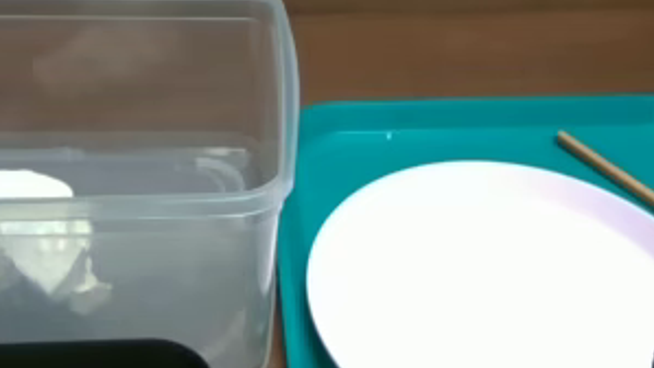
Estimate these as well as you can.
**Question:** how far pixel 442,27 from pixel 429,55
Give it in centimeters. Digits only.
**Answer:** 6.1

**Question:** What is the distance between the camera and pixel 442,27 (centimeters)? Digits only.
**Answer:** 59.8

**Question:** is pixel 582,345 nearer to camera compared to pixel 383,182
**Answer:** yes

